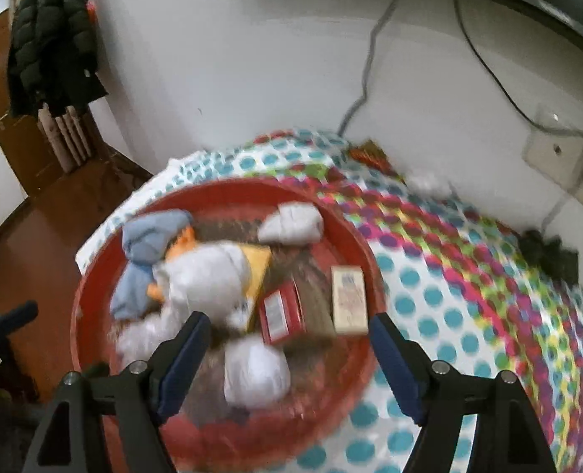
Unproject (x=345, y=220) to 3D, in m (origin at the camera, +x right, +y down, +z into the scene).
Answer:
(0.061, -0.018, 0.287)

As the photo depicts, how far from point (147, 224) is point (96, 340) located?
14.5 centimetres

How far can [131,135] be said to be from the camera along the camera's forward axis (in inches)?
48.51

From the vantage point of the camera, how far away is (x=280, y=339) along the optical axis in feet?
0.614

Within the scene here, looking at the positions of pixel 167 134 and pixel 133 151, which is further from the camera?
pixel 133 151

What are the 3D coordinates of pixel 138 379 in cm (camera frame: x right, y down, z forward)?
(-5.0, 4.6, 6.3)

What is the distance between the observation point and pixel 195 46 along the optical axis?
49.0cm

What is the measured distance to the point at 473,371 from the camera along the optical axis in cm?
19.3

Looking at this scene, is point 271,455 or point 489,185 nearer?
point 271,455

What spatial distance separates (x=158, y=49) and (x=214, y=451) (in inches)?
37.46

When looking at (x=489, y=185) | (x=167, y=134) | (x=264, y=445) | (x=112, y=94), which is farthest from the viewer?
(x=112, y=94)

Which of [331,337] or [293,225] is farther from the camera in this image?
[293,225]

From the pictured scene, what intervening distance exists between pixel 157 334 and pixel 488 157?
465 mm

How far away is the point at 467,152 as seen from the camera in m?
0.303

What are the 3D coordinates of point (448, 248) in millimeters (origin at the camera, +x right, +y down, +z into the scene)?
(209, 15, 299)

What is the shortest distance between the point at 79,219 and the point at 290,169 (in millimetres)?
1786

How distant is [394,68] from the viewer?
29.6 cm

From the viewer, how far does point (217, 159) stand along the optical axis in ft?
2.191

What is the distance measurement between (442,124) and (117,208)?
172.1 centimetres

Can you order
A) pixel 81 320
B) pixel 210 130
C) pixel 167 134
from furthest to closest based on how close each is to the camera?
pixel 167 134 > pixel 210 130 > pixel 81 320

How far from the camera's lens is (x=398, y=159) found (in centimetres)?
39.7

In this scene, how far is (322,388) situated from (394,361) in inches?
5.98

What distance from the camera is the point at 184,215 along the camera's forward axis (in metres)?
0.284
